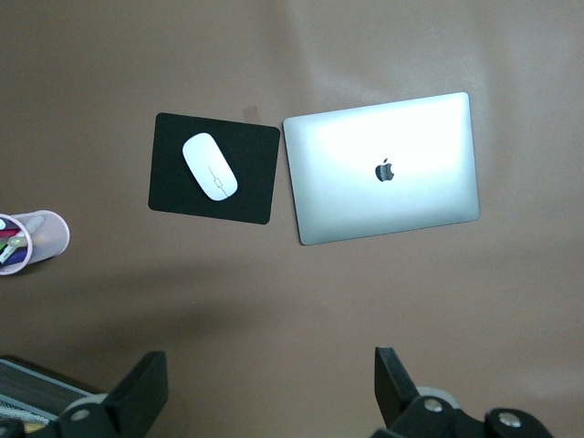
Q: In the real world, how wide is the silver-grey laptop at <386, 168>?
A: approx. 21.1 centimetres
